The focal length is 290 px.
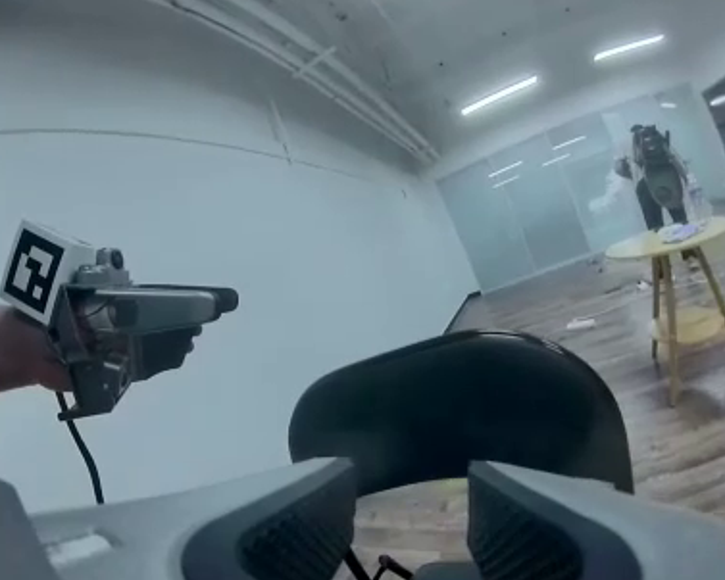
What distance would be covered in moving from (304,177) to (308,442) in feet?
6.881

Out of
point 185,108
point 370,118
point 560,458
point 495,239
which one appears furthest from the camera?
point 495,239

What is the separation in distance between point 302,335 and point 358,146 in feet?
8.030

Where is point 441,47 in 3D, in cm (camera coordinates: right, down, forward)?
(91.1, -325.5, 317.0)

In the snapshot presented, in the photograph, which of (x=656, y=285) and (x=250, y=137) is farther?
(x=250, y=137)

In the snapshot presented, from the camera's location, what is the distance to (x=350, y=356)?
73.60 inches

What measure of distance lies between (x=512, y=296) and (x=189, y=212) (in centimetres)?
399.1

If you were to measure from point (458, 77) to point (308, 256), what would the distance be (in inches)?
159.66

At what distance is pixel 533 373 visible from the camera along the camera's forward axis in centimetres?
22.8

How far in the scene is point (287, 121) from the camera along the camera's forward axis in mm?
2172

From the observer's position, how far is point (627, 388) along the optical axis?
102.1cm

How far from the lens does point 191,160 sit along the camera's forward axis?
137.6cm

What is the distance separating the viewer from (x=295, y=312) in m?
1.633

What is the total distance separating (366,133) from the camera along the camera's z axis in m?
3.497

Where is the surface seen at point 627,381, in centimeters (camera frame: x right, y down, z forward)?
(134.7, 45.3, 106.4)

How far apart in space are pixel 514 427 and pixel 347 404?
190 mm

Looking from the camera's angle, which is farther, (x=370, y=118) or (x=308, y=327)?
(x=370, y=118)

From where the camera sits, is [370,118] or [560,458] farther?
[370,118]

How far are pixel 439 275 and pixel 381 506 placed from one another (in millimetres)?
3239

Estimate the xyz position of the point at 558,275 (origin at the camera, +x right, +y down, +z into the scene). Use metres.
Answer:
(2.946, -0.268, 3.779)

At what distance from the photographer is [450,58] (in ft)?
11.198

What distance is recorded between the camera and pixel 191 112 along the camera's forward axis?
143.7cm

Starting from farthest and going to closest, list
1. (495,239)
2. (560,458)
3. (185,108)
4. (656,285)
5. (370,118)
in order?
1. (495,239)
2. (370,118)
3. (185,108)
4. (656,285)
5. (560,458)
